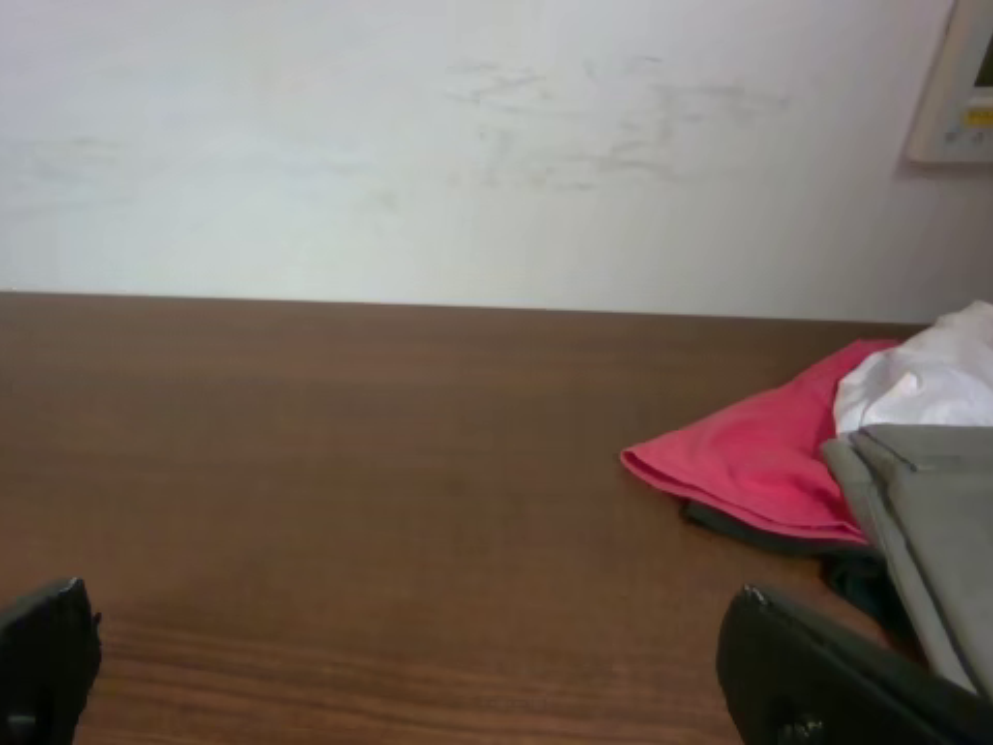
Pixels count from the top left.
Q1. Give the lateral move that would center the gripper on the grey trousers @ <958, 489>.
[a] left 274 millimetres
[b] right 274 millimetres
A1. b

Q2. What forward distance along the tool axis separates the fingertips from the grey trousers?
[a] 208 millimetres
[b] 353 millimetres
[c] 1018 millimetres
[d] 599 millimetres
A2. a

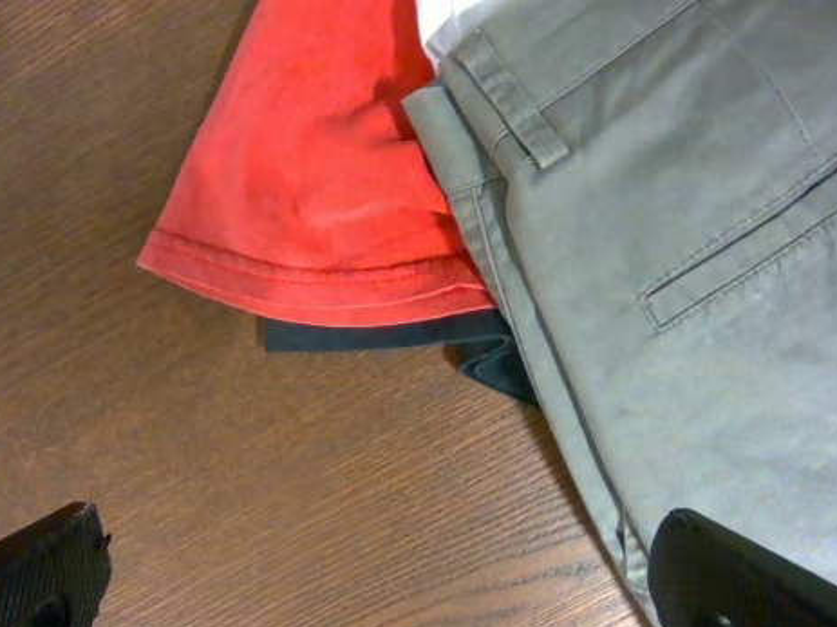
Q3. Give the lateral move that would center the gripper on the grey trousers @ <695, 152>.
[a] right 100 millimetres
[b] left 100 millimetres
A3. a

Q4. What forward distance along the tool axis separates the fingertips from the dark cloth @ <474, 333>?
[a] 119 millimetres
[b] 215 millimetres
[c] 66 millimetres
A4. a

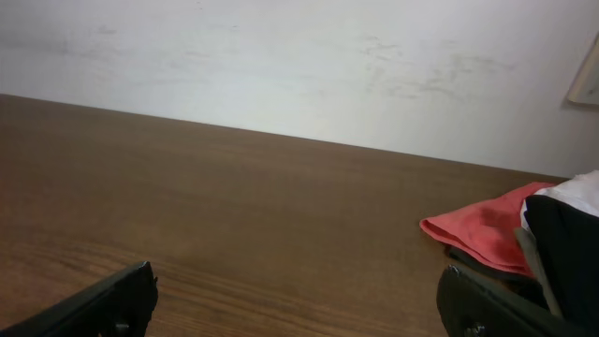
Q5. Give the lateral move that would center the gripper on the dark cloth @ <564, 228>.
[a] left 303 millimetres
[b] right 303 millimetres
A5. b

Q6. What forward distance along the tool axis separates the fingertips from the dark cloth @ <564, 228>?
[a] 212 millimetres
[b] 428 millimetres
A6. a

